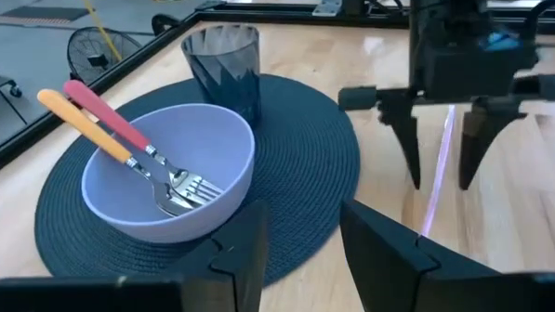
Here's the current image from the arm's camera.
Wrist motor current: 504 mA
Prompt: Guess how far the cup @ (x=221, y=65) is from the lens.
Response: 32.0 centimeters

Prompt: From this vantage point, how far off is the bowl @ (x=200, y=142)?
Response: 31.3 centimeters

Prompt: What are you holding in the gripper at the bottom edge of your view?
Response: Nothing; it's empty.

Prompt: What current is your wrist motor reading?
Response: My wrist motor current reads 504 mA.

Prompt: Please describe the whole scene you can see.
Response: A pale purple bowl with two utensils, one with an orange handle and one with a pink handle, sits on a dark round placemat beside a dark translucent cup. They are on a light wooden table, with black gripper fingers at the bottom edge and another black robot gripper on the right. A fan stands in the background.

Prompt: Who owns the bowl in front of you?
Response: I can't tell from the photo.

